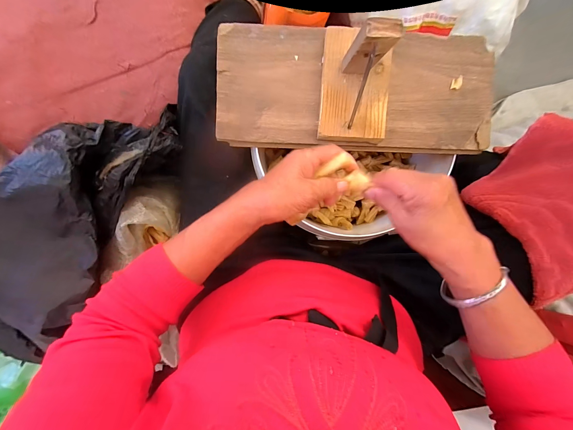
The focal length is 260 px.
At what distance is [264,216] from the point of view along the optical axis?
261mm

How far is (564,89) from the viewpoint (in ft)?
2.193

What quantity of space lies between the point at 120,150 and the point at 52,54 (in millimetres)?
241

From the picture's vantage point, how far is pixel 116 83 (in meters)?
0.465

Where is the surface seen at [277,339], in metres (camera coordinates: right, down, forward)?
(-0.008, 0.111, 0.230)

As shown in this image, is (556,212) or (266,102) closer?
(556,212)

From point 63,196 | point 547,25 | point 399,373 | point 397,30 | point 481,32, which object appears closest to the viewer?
point 399,373

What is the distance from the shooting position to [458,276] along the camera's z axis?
0.250 m

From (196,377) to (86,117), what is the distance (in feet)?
1.622

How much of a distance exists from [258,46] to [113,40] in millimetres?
285

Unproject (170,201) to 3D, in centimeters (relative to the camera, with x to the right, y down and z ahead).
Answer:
(-20.3, -2.3, 44.7)

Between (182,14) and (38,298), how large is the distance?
0.524m

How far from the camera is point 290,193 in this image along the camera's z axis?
25.3 cm

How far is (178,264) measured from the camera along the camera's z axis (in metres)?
0.259

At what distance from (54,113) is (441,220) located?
0.618 meters

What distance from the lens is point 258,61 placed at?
356 millimetres

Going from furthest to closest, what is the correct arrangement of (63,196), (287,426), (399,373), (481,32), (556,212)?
(481,32), (63,196), (556,212), (399,373), (287,426)

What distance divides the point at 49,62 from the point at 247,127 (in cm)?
37.1

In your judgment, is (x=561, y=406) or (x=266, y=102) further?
(x=266, y=102)

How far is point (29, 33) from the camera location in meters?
0.415

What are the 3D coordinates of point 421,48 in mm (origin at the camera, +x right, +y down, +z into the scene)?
(188, -231, 357)

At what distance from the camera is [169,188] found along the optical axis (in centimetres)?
46.8

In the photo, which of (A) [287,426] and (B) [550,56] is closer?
(A) [287,426]
